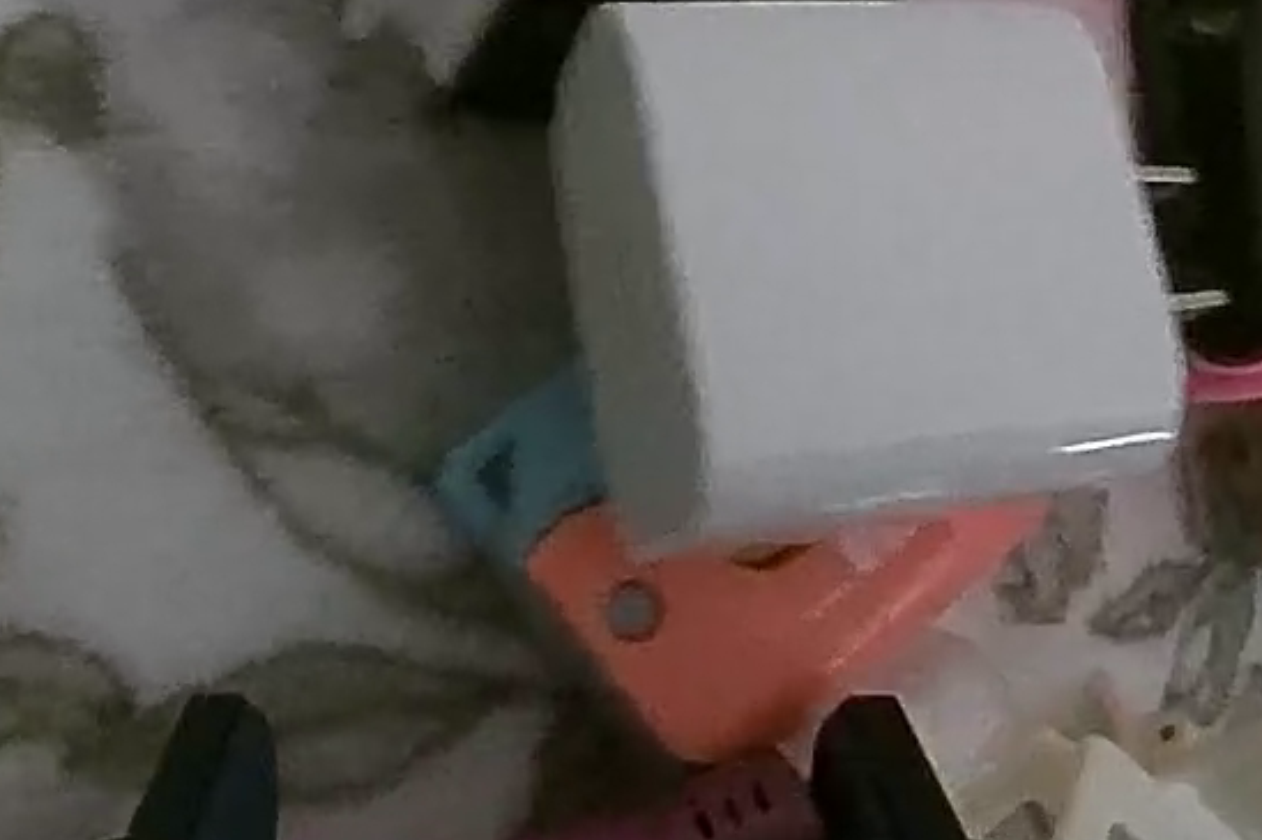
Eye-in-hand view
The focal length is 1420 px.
<question>Is the white charger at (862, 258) too wide for a parallel gripper with a 60 millimetres stroke? Return a boolean.</question>
<answer>False</answer>
<question>Left or right: in which direction does the white charger need to move to be horizontally centred, with the camera kept still?</question>
<answer>Left</answer>
